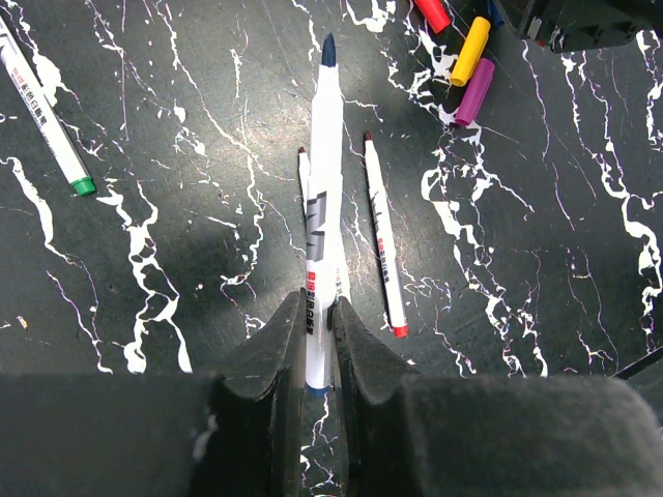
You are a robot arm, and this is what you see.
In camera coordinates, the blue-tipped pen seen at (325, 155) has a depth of 105 mm.
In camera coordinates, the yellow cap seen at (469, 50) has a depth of 256 mm.
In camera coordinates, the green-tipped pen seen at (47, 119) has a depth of 208 mm.
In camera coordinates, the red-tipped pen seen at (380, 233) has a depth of 258 mm.
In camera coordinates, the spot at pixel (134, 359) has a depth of 241 mm.
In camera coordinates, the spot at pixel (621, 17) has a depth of 193 mm.
